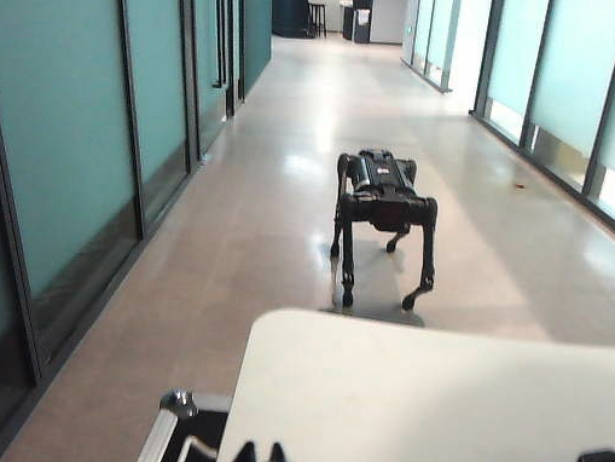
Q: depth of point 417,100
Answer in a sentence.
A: The camera sees point 417,100 at a depth of 577.5 cm.
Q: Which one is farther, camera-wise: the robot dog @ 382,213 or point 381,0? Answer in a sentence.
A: Measured from the camera, the farther of the robot dog @ 382,213 and point 381,0 is point 381,0.
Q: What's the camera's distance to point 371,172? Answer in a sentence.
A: In this image, the depth of point 371,172 is roughly 203.7 cm.
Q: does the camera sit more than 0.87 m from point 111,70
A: Yes
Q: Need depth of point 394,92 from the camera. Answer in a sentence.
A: Point 394,92 has a depth from the camera of 600.8 cm.
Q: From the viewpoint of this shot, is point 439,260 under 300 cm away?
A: Yes
